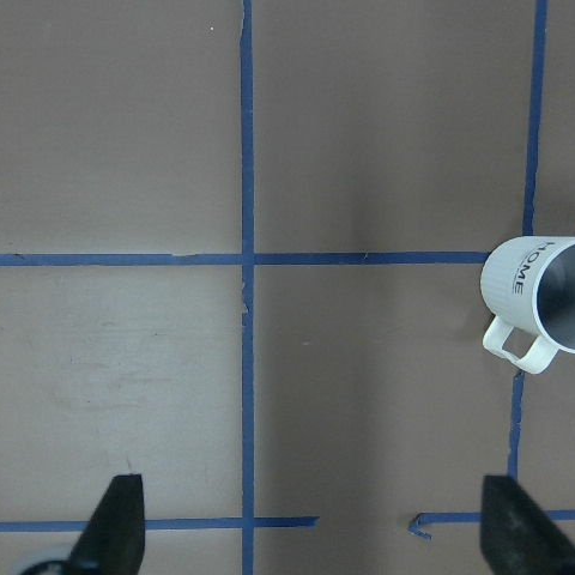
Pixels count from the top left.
The in-plane displacement between the gripper axis and the cup at (x=572, y=292) amounts to twenty-four centimetres to the right and two centimetres up.
The forward distance from the fingertips along the approach axis to the cup at (x=572, y=292) is thirty centimetres.
